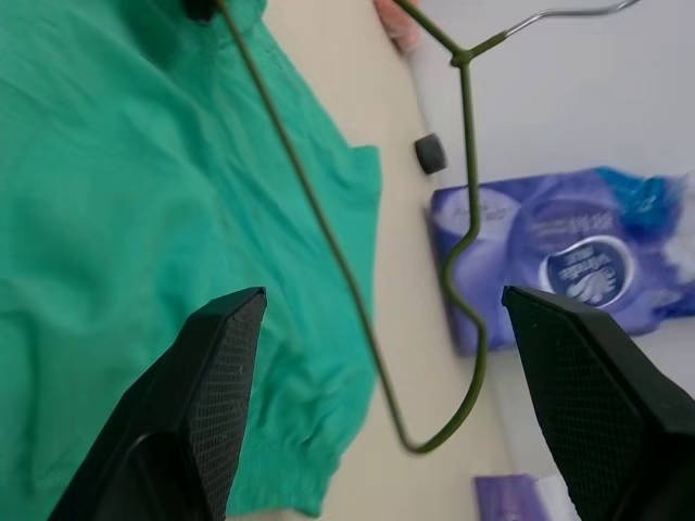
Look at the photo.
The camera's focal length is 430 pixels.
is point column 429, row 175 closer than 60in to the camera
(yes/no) Yes
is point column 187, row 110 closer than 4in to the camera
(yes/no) No
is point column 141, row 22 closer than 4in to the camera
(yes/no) No
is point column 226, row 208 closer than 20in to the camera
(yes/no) Yes
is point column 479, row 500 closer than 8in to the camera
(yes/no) No
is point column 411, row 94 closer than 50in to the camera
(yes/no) Yes
